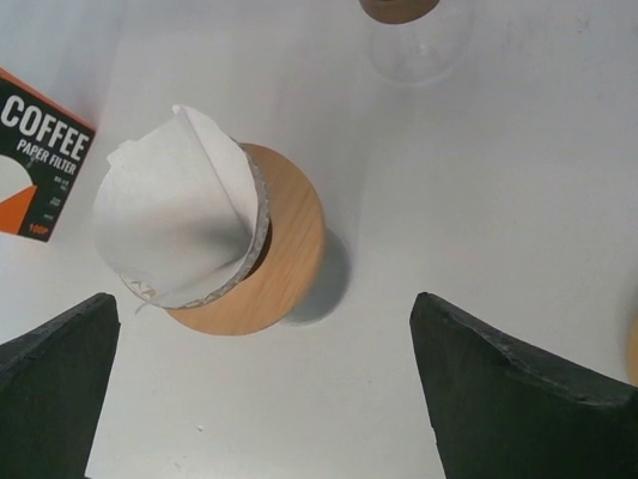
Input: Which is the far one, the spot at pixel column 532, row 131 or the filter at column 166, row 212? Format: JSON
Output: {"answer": "spot at pixel column 532, row 131"}
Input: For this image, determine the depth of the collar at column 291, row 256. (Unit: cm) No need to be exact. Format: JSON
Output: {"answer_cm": 30}
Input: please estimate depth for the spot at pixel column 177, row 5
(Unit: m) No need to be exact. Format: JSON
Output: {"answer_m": 0.54}
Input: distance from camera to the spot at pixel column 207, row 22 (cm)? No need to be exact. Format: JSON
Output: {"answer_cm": 53}
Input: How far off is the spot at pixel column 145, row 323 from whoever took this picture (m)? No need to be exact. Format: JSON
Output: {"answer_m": 0.47}
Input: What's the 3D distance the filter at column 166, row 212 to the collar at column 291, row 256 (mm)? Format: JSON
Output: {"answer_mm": 75}
